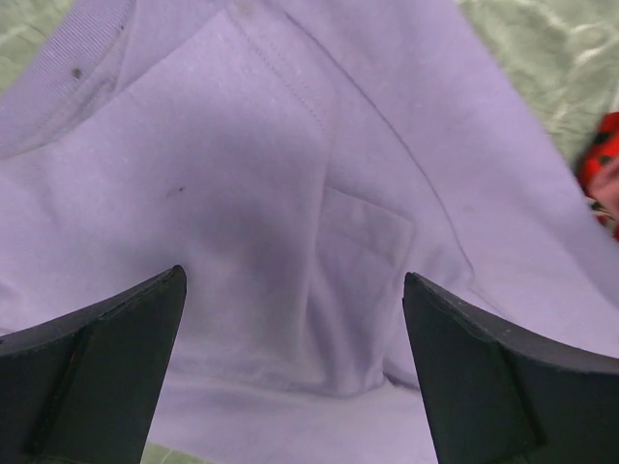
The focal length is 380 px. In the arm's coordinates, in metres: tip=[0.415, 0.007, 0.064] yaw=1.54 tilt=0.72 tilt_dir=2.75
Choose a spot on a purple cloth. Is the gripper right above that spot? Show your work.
Purple cloth: pixel (304, 152)
Spot straight below the gripper: (270, 250)
Gap right in the picture: about 0.018 m
Gap up in the picture: about 0.049 m
Picture right, in the arm's axes = (cos(yaw), sin(yaw)) = (cos(1.54), sin(1.54)) = (0.031, 1.000)
Picture up, in the arm's axes = (-sin(yaw), cos(yaw)) = (-1.000, 0.031)
Move = gap right * picture right + gap up * picture up = 0.018 * (0.031, 1.000) + 0.049 * (-1.000, 0.031) = (-0.048, 0.020) m
Goal = tip + move = (0.415, 0.007) + (-0.048, 0.020) = (0.367, 0.027) m
Distance to move = sqrt((-0.048)^2 + 0.020^2) = 0.052 m
Lined up (within 0.02 m)? 0.052 >= 0.02, so no
